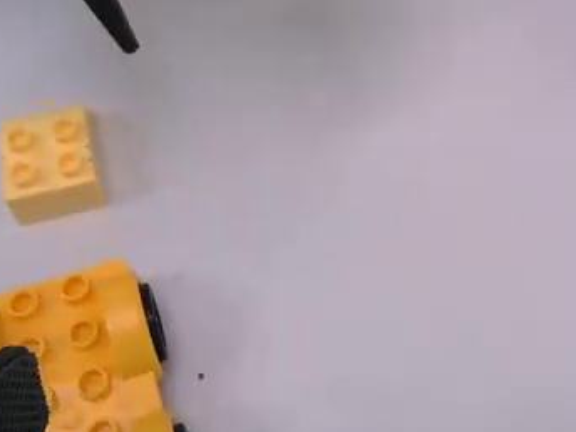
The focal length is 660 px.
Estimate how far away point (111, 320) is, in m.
0.198
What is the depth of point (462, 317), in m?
0.244
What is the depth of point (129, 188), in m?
0.261
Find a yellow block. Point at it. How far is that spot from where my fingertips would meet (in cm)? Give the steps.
Where the fingertips would meet: at (356, 380), depth: about 9.5 cm
Yellow block: at (51, 174), depth: about 23.9 cm
Ahead = object depth - fingertip depth = 23.9 - 9.5 = 14.4 cm
Right of the fingertips: about -11.1 cm
Down from the fingertips: about -2.2 cm
Distance = sqrt(ahead^2 + right^2 + down^2) = sqrt(14.4^2 + (-11.1)^2 + (-2.2)^2) = 18.3 cm
